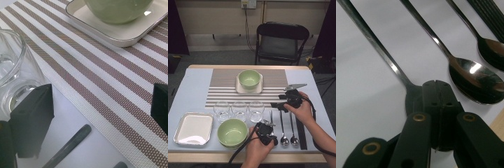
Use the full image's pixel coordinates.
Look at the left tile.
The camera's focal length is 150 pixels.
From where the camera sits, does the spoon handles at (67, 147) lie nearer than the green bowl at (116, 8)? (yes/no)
yes
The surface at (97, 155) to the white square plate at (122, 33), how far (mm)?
171
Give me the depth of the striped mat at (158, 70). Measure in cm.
18
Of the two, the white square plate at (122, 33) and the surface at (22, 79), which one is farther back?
white square plate at (122, 33)
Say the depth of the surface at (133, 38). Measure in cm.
20
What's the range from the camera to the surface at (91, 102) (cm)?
18
